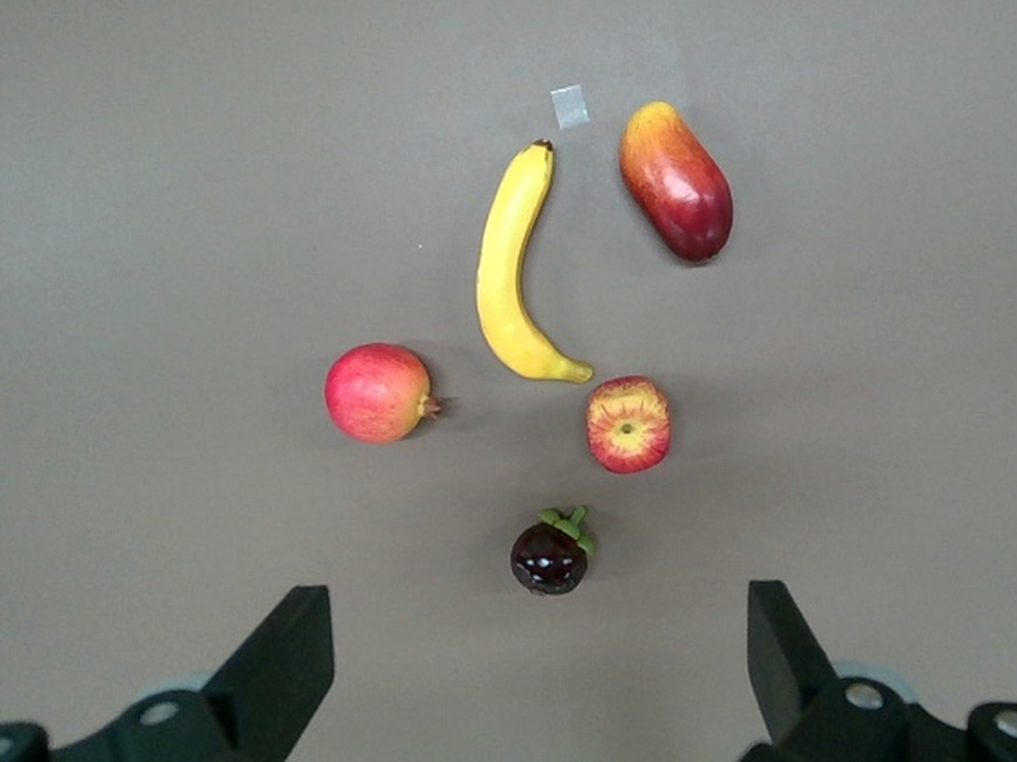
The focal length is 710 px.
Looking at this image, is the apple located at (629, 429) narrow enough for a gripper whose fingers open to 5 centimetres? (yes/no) No.
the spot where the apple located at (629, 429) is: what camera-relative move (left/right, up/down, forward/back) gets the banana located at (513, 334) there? 8.9 centimetres right, 7.1 centimetres down, 2.1 centimetres back.
